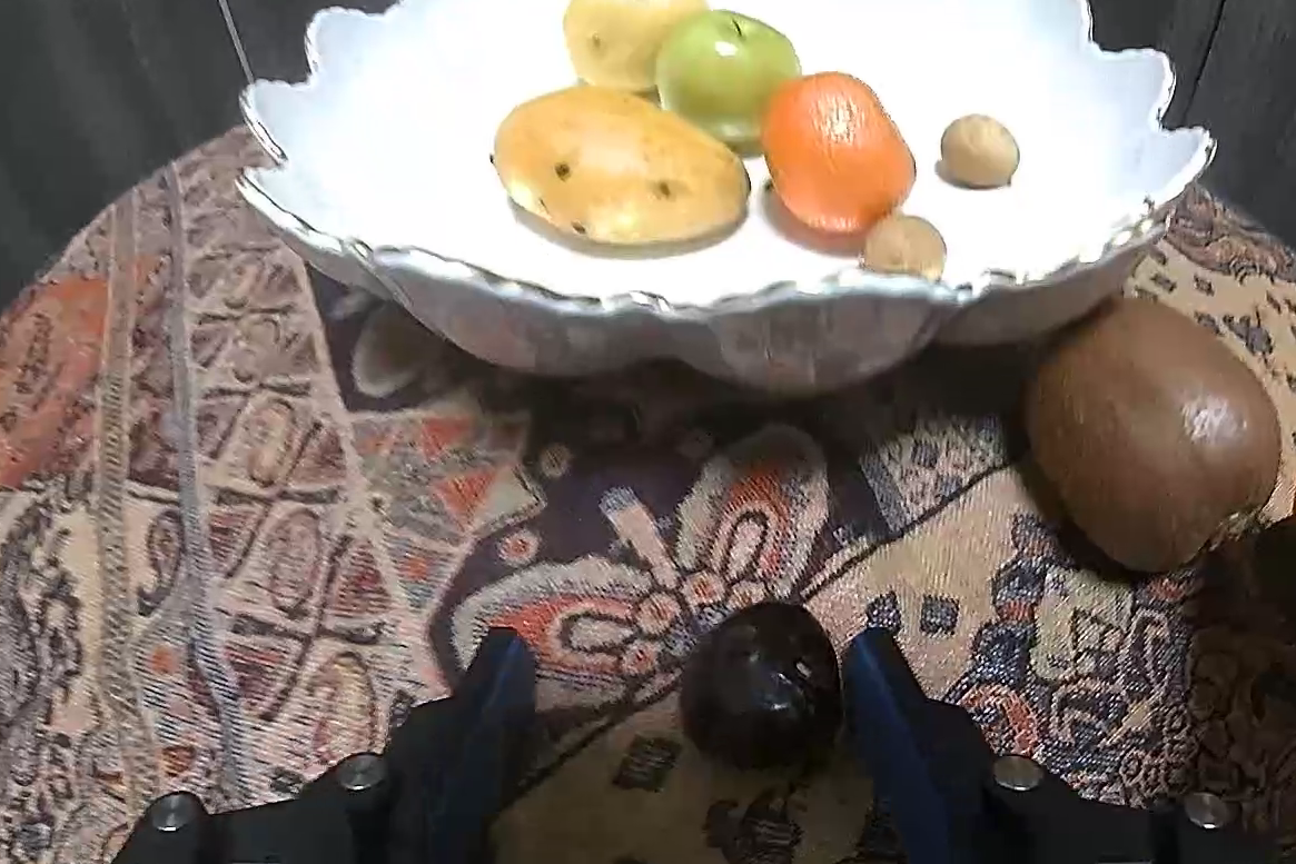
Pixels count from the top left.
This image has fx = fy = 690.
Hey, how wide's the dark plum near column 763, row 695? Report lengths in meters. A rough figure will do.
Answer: 0.03 meters
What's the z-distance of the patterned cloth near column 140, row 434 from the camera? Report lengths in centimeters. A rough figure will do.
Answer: 16 centimeters
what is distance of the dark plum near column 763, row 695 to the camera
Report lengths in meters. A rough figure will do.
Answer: 0.11 meters
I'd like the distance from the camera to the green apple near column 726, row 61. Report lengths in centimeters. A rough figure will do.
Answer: 18 centimeters
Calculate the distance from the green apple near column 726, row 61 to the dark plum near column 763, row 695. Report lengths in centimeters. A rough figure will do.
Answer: 18 centimeters
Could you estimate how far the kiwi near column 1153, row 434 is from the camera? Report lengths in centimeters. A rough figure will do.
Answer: 11 centimeters
